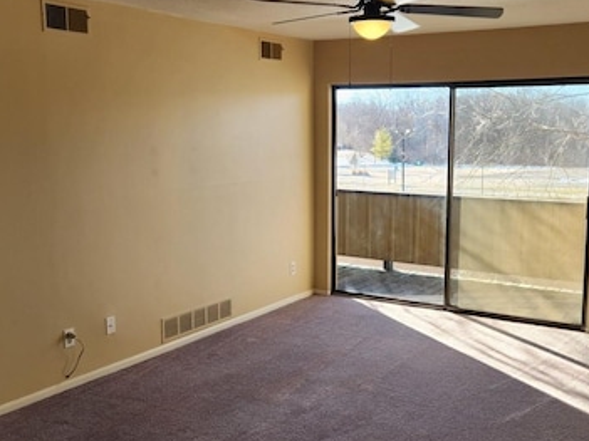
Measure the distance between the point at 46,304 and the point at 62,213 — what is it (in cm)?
57

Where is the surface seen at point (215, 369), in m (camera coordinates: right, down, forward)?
(-0.54, 1.04, 4.57)

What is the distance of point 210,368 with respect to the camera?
15.1ft

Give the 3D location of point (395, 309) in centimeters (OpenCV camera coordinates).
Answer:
(95, 83, 593)

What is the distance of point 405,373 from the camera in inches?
172

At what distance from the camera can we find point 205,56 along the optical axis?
16.8 feet

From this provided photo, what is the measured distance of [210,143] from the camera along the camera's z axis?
5.25 meters

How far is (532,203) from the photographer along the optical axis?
5289mm

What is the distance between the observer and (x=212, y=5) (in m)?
4.39

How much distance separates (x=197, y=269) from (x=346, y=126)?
6.91ft

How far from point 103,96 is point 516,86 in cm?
324

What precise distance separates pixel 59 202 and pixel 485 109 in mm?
3445

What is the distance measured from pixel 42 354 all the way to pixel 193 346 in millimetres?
1192

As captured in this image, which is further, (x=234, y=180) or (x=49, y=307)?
(x=234, y=180)

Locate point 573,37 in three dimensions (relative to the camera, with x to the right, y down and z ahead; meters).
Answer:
(2.20, -1.45, 4.87)

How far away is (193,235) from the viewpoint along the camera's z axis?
17.0 ft

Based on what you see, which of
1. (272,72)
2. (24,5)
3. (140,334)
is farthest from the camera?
(272,72)

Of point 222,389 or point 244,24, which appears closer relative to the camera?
point 222,389

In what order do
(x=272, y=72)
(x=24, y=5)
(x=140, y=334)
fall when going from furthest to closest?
(x=272, y=72) > (x=140, y=334) > (x=24, y=5)

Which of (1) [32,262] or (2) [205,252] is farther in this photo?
(2) [205,252]

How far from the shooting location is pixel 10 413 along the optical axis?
4.01 metres

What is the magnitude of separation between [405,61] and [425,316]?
7.59ft

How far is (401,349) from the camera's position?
4843 mm
